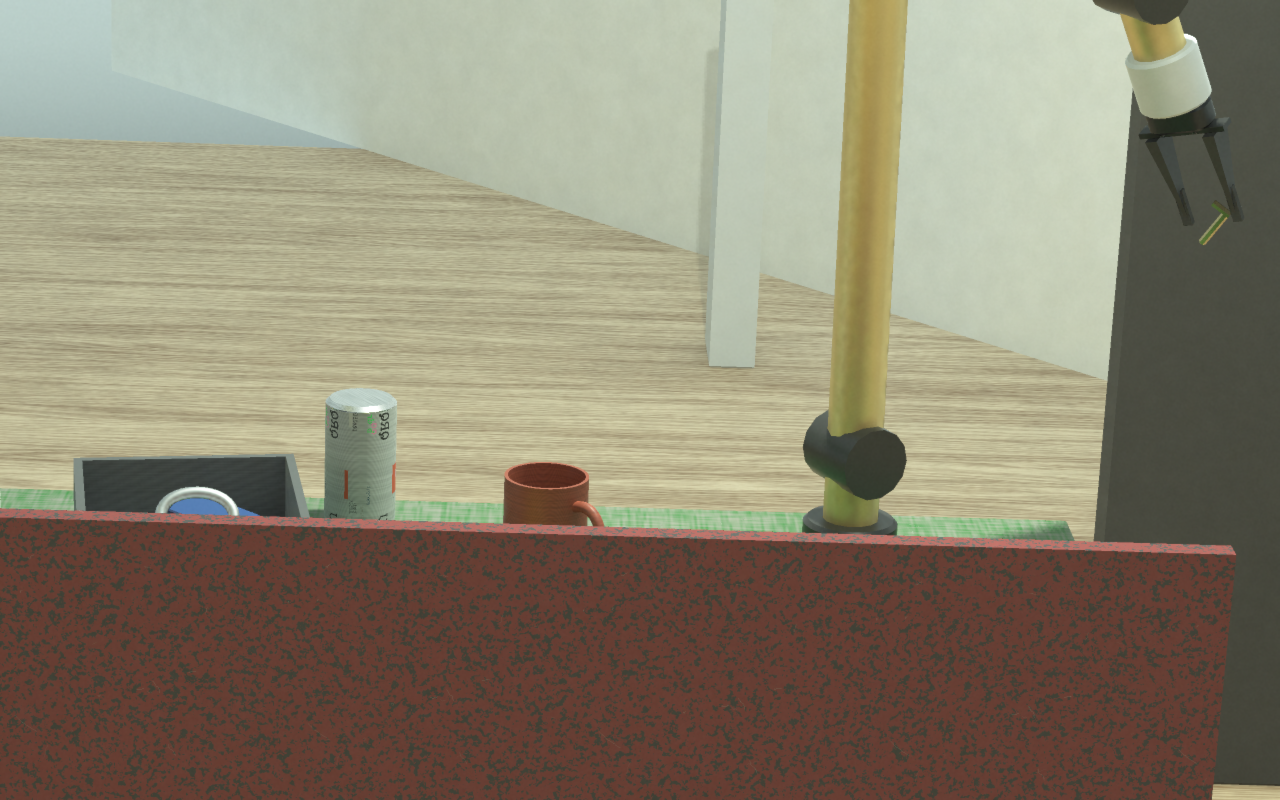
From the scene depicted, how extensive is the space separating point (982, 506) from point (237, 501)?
95.57 inches

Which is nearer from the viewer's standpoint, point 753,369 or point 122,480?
point 122,480

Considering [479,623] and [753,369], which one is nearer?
[479,623]

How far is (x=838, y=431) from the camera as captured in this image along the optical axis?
9.854 ft

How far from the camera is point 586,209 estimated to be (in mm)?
6955

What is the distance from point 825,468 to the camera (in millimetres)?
3017

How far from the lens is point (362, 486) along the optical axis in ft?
9.98

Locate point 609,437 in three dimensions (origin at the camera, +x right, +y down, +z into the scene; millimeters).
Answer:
(-51, 63, 5540)

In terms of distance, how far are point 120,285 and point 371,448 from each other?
11.081 feet

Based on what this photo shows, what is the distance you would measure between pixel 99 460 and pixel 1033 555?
3.131ft

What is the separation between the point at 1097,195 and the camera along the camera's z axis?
19.407 feet

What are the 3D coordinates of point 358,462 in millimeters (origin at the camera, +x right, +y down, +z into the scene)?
(-259, 58, 3036)

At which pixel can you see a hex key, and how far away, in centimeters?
[1217,222], 315.5 centimeters

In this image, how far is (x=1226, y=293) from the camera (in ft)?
13.31

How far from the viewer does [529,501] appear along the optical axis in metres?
2.89

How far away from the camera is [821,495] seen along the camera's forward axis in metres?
5.30

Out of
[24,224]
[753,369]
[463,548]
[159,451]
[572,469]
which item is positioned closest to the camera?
[463,548]

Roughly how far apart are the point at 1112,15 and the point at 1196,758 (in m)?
3.47
